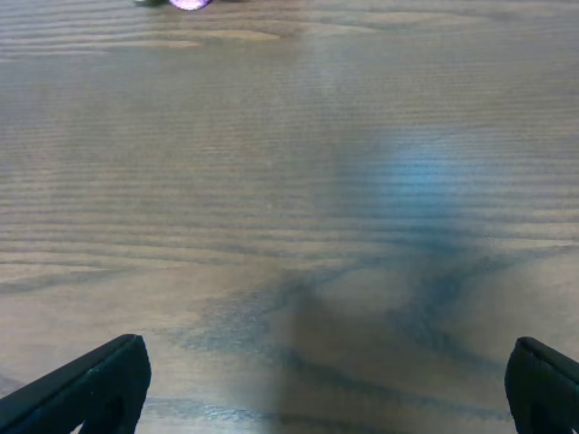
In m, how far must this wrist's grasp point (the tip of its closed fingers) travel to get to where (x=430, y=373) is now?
0.111

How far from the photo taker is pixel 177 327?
0.688 ft

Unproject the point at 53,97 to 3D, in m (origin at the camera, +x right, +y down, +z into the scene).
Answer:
(-0.173, -0.088, 0.302)

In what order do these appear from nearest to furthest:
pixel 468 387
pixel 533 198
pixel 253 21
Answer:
1. pixel 468 387
2. pixel 533 198
3. pixel 253 21

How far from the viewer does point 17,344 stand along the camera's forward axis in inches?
8.66

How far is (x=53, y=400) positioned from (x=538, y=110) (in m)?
0.276

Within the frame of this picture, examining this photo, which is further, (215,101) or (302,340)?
(215,101)

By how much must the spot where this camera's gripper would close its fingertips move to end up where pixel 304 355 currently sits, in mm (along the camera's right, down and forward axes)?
(0, 34, 98)

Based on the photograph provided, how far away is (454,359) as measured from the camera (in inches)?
7.09

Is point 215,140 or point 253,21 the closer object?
point 215,140

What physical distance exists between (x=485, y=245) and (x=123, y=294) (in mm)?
199

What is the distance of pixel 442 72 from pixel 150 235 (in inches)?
8.52

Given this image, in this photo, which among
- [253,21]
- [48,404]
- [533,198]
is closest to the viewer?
[48,404]

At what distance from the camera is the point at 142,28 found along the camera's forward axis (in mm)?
324

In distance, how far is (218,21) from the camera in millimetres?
315

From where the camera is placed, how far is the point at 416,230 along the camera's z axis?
212 mm

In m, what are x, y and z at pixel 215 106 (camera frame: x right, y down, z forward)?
(-0.050, -0.076, 0.274)

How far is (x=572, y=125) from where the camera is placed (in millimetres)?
225

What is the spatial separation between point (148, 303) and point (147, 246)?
34 millimetres

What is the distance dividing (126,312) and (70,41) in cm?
23.9

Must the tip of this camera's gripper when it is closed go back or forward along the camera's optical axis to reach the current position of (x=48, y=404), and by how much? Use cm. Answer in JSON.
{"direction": "back", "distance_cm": 2.8}

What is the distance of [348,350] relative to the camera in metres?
0.191

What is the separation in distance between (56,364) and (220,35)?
246mm

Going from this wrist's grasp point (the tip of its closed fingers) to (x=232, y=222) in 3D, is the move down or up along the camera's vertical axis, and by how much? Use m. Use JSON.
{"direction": "up", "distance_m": 0.031}

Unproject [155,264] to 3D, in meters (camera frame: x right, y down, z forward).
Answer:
(-0.075, 0.027, 0.228)

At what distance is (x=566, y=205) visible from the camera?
0.204m

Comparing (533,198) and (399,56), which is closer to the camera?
(533,198)
